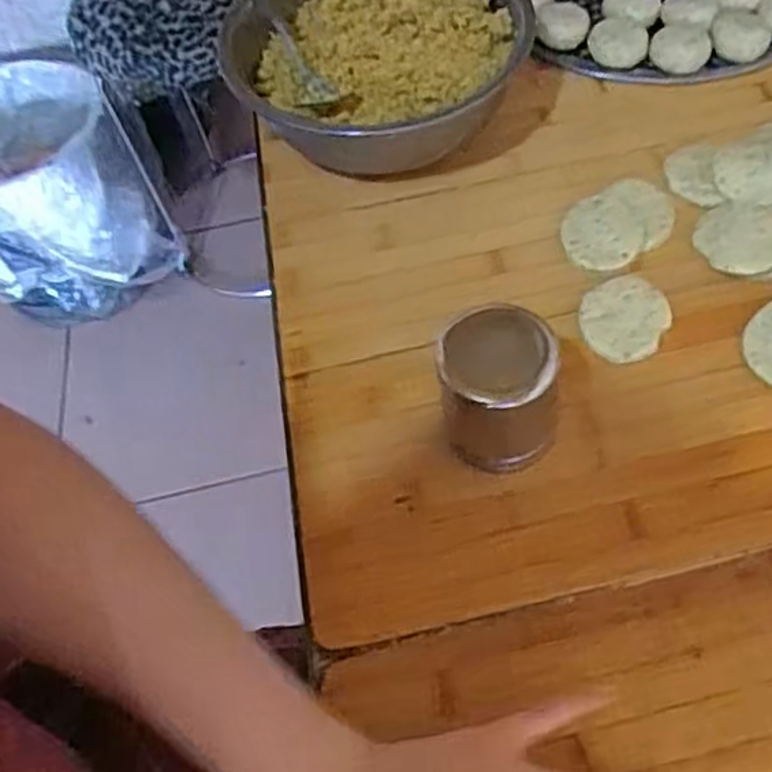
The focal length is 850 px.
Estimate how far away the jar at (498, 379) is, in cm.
47.4
